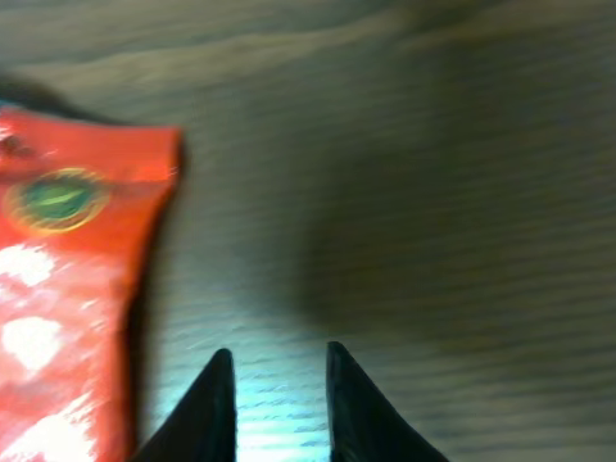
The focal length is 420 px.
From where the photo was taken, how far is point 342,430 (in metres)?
0.075

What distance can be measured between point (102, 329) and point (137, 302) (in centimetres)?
1.6

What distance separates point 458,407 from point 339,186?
0.275 feet

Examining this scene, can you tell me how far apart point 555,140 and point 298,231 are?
0.091 meters

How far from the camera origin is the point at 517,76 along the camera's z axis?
149mm

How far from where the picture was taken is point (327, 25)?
153 mm

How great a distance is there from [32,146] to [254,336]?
111 millimetres

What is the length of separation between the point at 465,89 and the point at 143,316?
0.141 m

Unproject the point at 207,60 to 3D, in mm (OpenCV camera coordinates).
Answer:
(-38, -65, 155)

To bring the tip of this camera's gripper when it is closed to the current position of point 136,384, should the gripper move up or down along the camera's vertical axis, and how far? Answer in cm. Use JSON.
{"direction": "down", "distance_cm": 2.2}

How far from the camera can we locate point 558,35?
149 mm

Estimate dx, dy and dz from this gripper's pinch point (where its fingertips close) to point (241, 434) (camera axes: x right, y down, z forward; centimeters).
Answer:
(-1.4, 3.7, 5.0)

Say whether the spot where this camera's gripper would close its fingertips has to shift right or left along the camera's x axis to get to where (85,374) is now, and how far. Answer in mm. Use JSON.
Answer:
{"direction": "left", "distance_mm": 67}

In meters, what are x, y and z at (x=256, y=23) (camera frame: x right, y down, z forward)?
(-0.020, -0.078, 0.155)

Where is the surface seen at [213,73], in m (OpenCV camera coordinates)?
(-0.036, -0.060, 0.154)

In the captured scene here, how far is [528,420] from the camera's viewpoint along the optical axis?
0.141 metres

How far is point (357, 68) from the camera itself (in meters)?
0.152

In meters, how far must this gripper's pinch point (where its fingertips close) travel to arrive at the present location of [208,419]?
0.032

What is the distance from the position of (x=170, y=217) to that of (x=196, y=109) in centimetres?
4.2

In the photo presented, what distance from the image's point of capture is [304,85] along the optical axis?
152 mm

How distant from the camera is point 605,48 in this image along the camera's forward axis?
14.8 centimetres

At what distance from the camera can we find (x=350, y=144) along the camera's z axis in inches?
5.91
